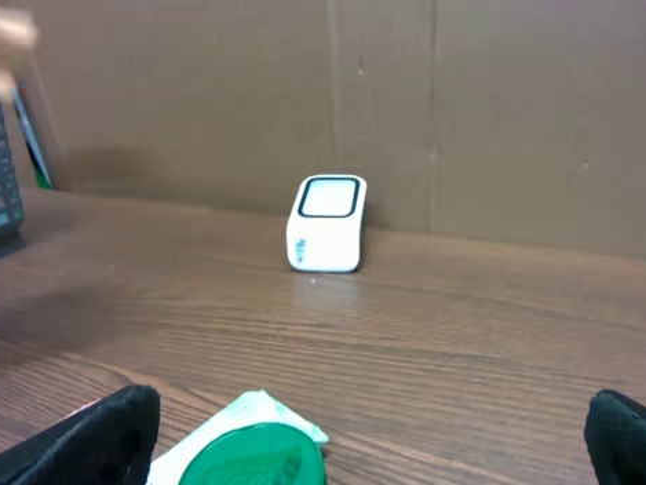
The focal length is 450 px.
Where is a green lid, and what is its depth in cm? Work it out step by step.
Position in the image: (261, 460)
Edges: (193, 459), (321, 459)
Span in the image = 321 − 193 = 128 px
Real span ≈ 6.1 cm
Distance = focal length × real span ÷ span in the image = 450 × 6.1 ÷ 128 = 21.4 cm
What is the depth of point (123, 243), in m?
0.649
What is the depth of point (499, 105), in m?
0.554
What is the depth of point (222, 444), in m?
0.217
